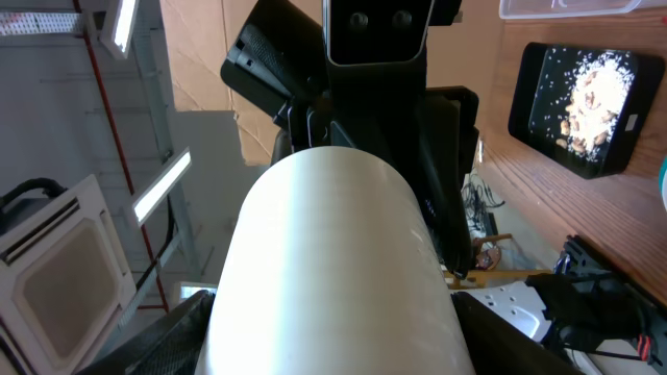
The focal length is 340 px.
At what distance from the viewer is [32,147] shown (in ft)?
8.84

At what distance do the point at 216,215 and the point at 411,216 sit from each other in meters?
4.16

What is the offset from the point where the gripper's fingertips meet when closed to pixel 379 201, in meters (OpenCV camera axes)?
(0.014, -0.030, 0.002)

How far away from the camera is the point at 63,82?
274.1 centimetres

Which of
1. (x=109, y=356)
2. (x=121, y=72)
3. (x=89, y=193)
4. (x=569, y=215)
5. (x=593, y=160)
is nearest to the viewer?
(x=109, y=356)

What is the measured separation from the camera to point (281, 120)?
0.815 ft

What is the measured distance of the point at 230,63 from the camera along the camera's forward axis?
0.740ft

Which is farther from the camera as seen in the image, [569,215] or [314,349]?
[569,215]

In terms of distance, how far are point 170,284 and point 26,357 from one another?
8.275ft

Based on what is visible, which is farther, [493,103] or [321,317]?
[493,103]

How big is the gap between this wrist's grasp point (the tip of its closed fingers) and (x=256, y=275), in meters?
0.03

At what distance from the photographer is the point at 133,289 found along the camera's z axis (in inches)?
107.65

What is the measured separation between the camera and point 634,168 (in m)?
0.48

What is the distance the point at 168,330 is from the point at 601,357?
0.64 meters

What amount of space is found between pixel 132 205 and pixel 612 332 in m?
3.31

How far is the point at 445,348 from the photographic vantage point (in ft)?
0.23

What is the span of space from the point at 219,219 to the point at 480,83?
3.68 metres

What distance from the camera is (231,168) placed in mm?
3745

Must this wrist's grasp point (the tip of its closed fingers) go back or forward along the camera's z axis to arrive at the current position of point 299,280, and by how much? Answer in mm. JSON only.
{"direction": "back", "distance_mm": 21}

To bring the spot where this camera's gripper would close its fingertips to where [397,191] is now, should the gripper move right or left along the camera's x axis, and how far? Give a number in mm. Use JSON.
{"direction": "right", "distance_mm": 21}

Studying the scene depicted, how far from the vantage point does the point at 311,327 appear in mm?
66

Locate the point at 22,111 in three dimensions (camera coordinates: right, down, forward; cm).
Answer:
(-239.5, -57.6, 260.8)

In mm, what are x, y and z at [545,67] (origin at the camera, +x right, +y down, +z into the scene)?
(404, -224, 631)

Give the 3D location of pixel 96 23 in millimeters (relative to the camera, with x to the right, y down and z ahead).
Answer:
(-1651, -1147, 2364)

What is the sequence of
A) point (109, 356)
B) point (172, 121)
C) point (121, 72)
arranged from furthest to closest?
point (172, 121) > point (121, 72) > point (109, 356)

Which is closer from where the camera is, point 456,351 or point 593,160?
point 456,351

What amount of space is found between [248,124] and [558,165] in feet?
2.15
